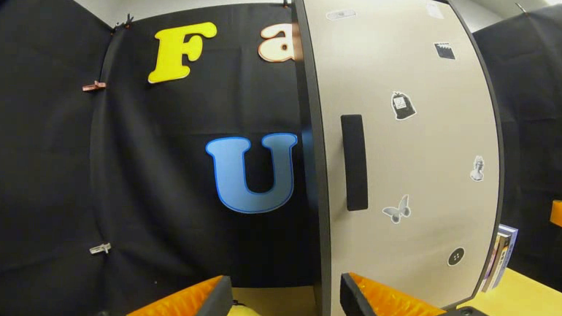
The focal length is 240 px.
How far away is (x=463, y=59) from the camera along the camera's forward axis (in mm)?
304

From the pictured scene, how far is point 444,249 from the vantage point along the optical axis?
31.3 centimetres

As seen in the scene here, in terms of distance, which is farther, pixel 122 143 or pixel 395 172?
pixel 122 143

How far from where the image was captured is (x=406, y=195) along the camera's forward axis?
0.317 m

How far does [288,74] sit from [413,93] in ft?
2.005

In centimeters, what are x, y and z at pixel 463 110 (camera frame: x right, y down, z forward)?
(31.8, -9.9, 30.8)

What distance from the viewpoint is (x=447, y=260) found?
1.023ft

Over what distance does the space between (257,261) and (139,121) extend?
2.469 feet

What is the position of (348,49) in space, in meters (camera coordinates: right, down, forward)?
(0.107, -0.198, 0.327)

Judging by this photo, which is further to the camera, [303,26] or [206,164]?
[206,164]

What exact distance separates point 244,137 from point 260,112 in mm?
120

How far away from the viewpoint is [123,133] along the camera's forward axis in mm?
741

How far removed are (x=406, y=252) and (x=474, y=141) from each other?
0.253 m

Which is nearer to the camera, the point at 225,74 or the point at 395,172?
the point at 395,172

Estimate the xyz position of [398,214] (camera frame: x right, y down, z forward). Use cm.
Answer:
(18.1, 9.7, 31.8)

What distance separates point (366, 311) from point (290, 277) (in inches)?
32.80

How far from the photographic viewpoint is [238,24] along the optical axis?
0.831 meters

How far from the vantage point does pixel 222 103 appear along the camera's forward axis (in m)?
0.812

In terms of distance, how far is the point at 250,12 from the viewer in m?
0.840

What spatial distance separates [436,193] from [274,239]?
626 millimetres

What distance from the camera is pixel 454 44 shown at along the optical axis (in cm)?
30.5
